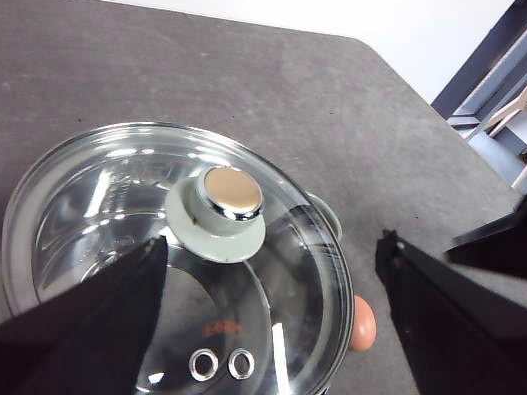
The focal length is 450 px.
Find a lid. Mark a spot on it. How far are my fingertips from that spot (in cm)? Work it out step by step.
Where the fingertips would meet: pixel (273, 247), depth ≈ 13.3 cm
Lid: pixel (256, 315), depth ≈ 38.9 cm
Ahead = object depth − fingertip depth = 38.9 − 13.3 = 25.6 cm
Right of the fingertips ≈ -1.5 cm
Down from the fingertips ≈ 11.0 cm
Distance = √(ahead² + right² + down²) = √(25.6² + (-1.5)² + 11.0²) = 27.9 cm
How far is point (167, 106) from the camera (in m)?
0.63
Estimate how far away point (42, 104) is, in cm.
52.3
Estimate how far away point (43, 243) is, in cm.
29.5
